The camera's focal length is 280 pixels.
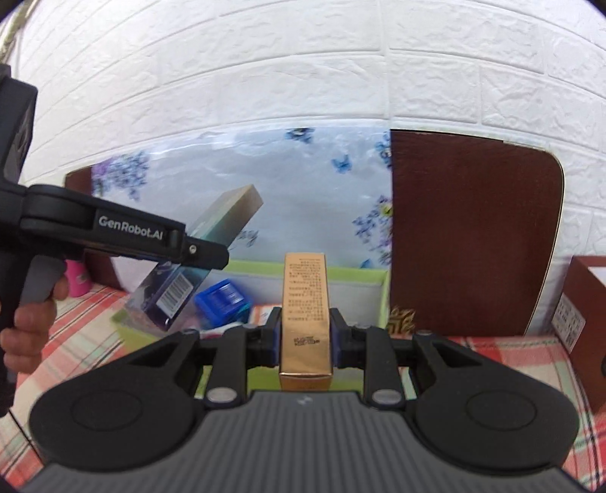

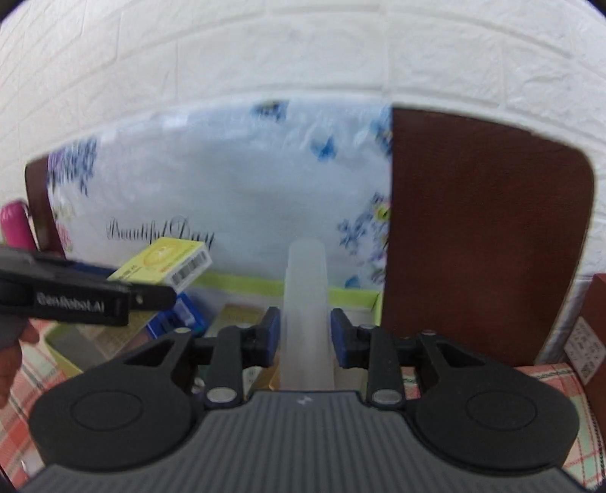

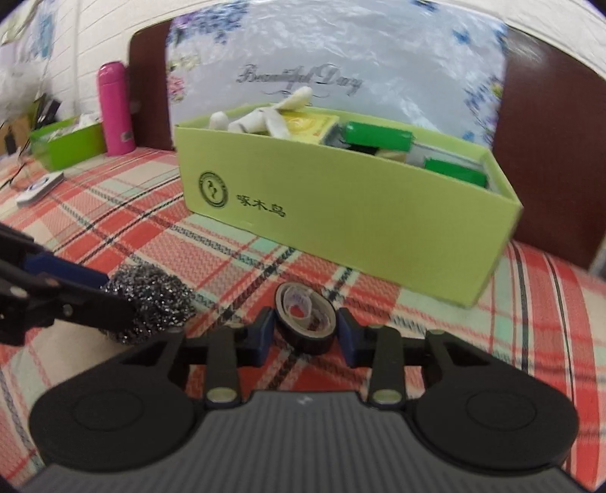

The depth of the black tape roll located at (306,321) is 13.8 centimeters.
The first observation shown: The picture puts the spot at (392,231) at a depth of 29.1 centimeters.
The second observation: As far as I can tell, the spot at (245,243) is 25.0 centimeters from the camera.
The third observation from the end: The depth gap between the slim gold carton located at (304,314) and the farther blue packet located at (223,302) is 20.3 centimeters.
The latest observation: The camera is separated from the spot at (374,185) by 16.6 centimeters.
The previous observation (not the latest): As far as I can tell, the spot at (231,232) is 24.9 centimeters from the camera.
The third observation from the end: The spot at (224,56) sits 27.8 centimeters from the camera.
